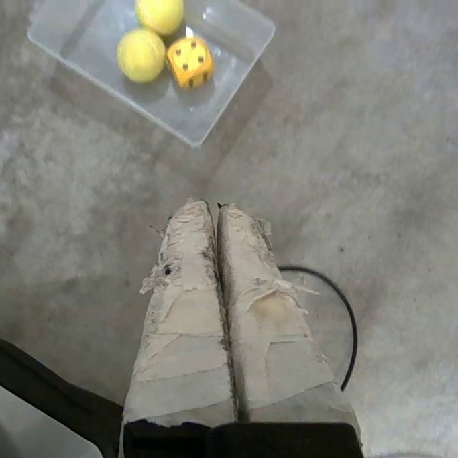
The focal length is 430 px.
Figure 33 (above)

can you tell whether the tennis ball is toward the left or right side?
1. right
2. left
2
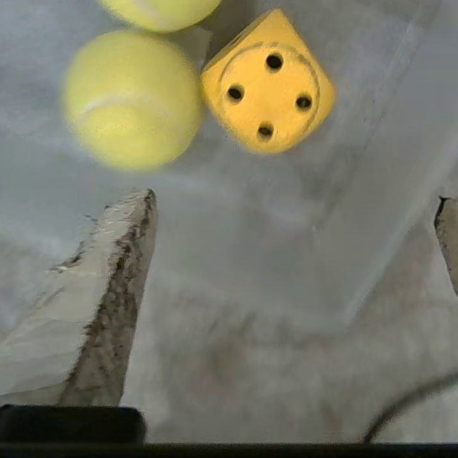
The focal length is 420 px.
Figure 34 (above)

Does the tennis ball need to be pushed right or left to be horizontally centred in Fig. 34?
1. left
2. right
2
